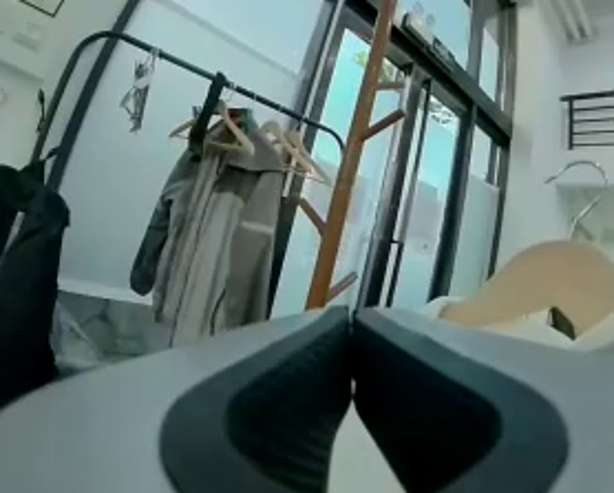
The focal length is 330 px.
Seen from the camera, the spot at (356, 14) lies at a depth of 66.3 inches.
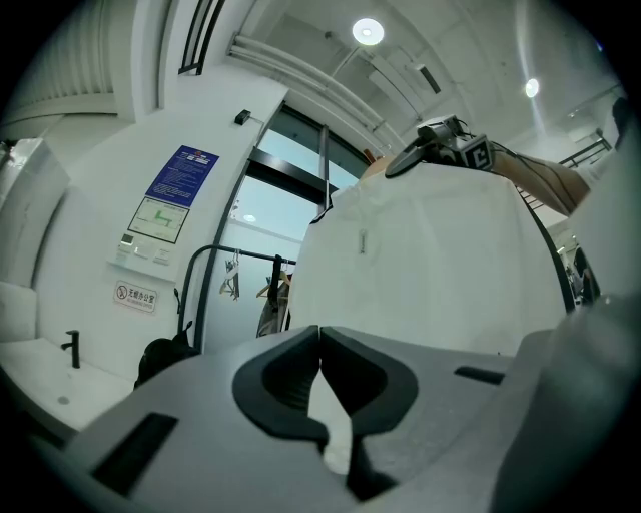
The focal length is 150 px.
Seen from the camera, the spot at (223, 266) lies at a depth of 38.0 inches.
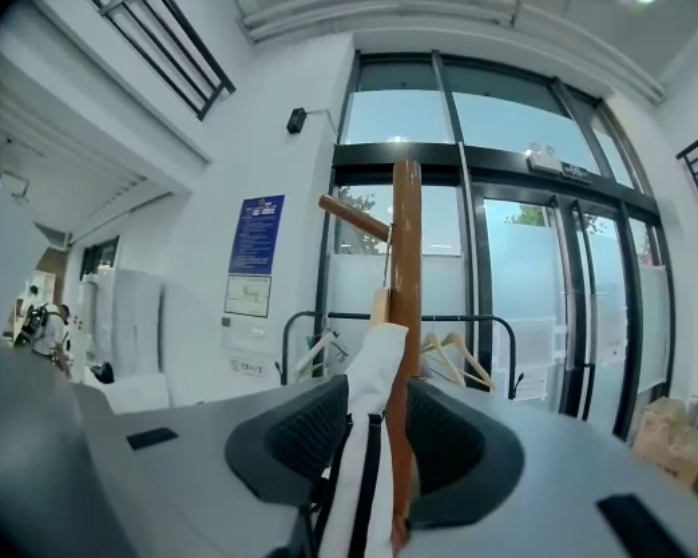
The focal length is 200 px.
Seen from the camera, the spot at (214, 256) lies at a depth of 44.7 inches.
